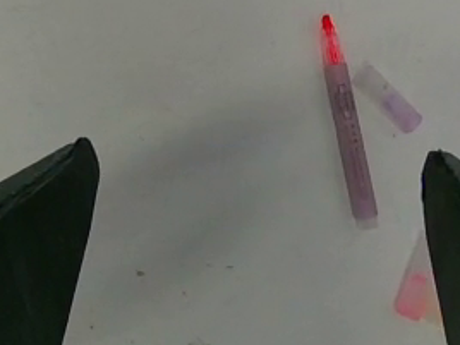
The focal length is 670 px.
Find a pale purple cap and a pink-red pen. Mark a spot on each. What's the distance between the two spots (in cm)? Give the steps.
Pale purple cap: pixel (390, 98), depth ≈ 34.6 cm
Pink-red pen: pixel (345, 129), depth ≈ 33.1 cm
Gap in the image plane ≈ 2.9 cm
Depth gap = 34.6 - 33.1 = 1.5 cm
Straight-line distance = sqrt(gap in the image plane^2 + depth gap^2) = sqrt(2.9^2 + 1.5^2) = 3.3 cm
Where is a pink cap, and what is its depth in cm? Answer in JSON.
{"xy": [411, 296], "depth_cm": 33.4}
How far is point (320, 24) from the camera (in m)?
0.34
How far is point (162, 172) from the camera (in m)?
0.29
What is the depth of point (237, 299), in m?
0.30
